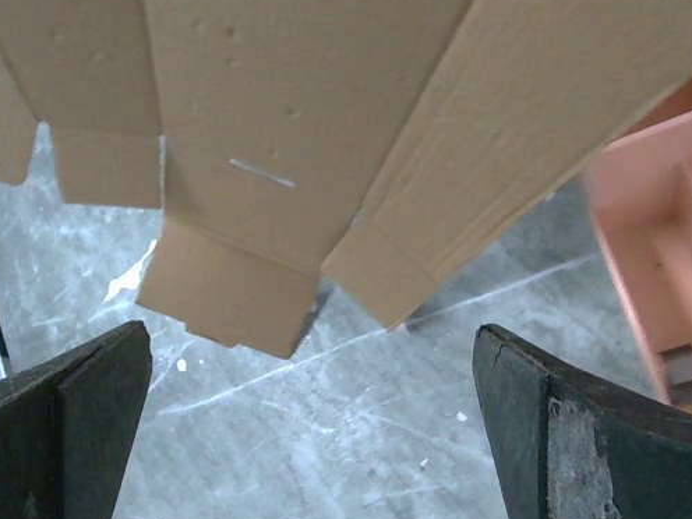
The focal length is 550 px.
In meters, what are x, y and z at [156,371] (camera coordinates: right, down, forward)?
(-0.117, 0.070, 0.335)

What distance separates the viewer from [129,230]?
38.1 cm

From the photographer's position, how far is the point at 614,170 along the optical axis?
0.172 metres

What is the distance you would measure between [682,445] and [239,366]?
26.7cm

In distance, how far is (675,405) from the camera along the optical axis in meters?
0.198

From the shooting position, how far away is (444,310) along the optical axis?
261 mm

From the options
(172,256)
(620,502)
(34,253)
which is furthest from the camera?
(34,253)

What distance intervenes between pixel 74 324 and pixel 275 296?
0.187 meters

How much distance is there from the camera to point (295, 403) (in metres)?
0.285

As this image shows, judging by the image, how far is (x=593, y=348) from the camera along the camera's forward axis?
0.228m

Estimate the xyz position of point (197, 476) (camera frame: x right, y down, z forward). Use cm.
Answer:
(-8.3, 12.1, 30.2)

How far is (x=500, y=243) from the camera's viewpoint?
257 mm

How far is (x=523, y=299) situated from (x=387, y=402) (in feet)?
0.263

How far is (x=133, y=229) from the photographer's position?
0.379m

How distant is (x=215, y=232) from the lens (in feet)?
0.885

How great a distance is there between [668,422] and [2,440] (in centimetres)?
9.7

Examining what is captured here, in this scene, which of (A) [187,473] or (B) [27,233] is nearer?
(A) [187,473]

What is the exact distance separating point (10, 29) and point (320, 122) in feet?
0.338

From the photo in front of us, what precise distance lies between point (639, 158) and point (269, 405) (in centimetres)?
21.0

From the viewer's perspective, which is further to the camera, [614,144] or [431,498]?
[431,498]

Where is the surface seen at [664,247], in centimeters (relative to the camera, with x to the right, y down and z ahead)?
(12.5, -0.5, 21.7)

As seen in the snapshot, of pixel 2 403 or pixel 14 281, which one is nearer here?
pixel 2 403

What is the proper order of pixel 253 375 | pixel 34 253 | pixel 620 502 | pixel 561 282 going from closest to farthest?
1. pixel 620 502
2. pixel 561 282
3. pixel 253 375
4. pixel 34 253
